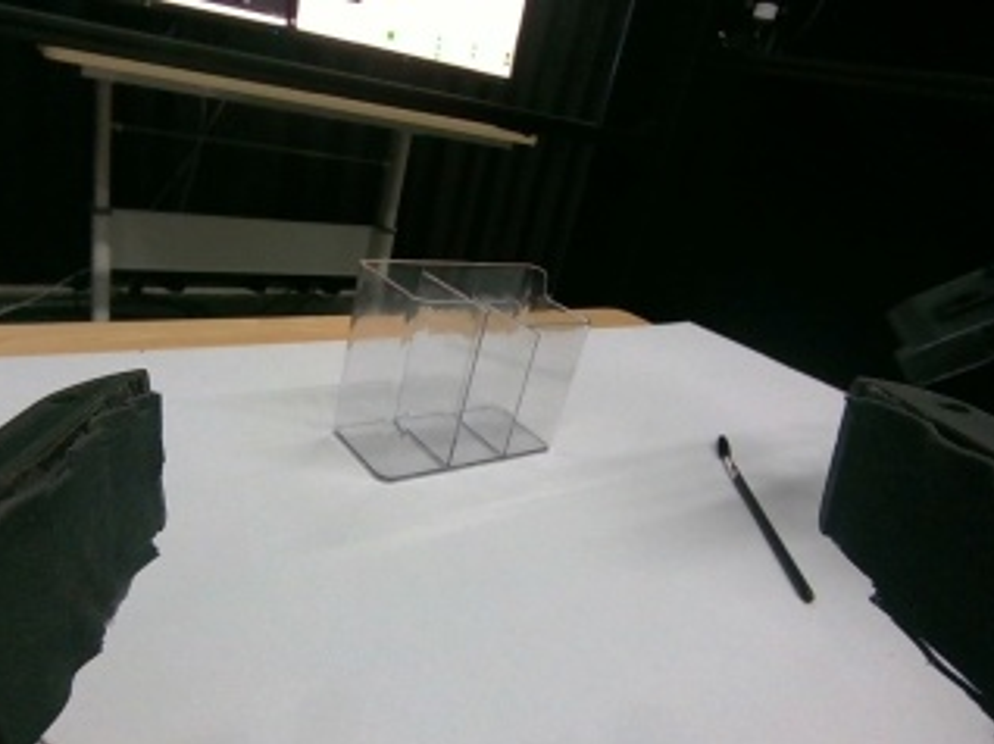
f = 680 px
1. What's the distance from my viewpoint to the organiser? Tell me briefly.
Roughly 13.5 inches.
2. How much is the width of the organiser? Tell me briefly.
Roughly 5.3 inches.
